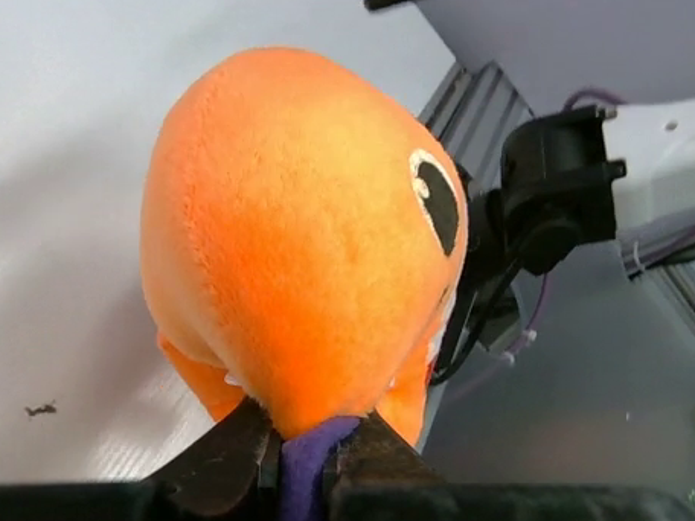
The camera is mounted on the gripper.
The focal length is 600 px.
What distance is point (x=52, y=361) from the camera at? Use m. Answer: Depth: 0.261 m.
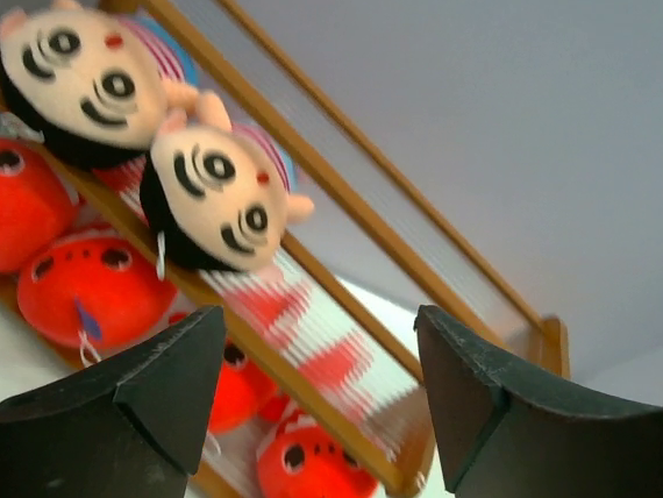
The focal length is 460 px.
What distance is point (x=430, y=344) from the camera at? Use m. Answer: Depth: 0.125 m.
